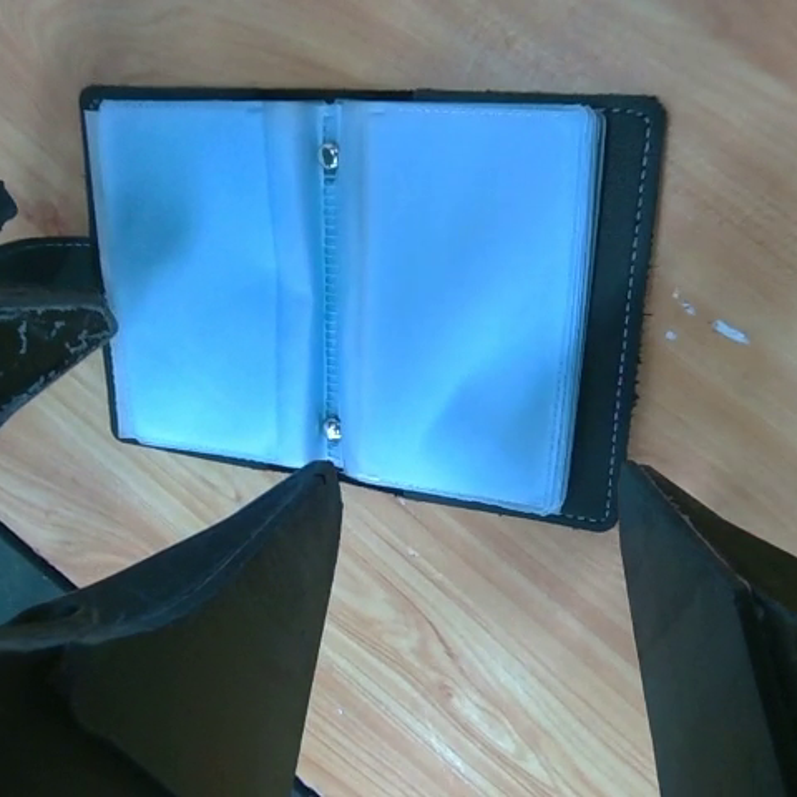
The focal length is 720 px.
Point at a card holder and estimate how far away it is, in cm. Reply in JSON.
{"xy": [442, 286], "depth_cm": 17.1}
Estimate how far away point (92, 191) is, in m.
0.196
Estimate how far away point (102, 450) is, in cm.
23.4
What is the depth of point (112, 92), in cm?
19.1
